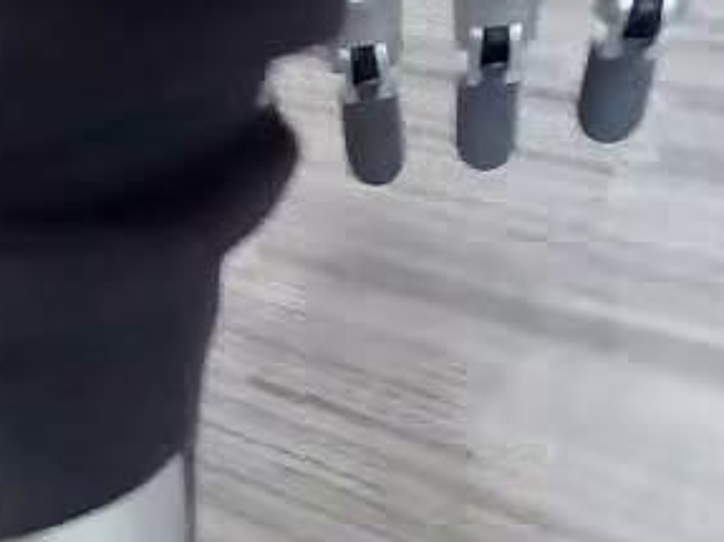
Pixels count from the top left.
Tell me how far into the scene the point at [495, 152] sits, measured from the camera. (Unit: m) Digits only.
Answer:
0.205
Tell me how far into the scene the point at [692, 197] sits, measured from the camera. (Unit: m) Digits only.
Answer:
0.613
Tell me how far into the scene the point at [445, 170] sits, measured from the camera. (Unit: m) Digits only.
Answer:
0.661
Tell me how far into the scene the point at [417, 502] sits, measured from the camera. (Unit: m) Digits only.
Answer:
0.552
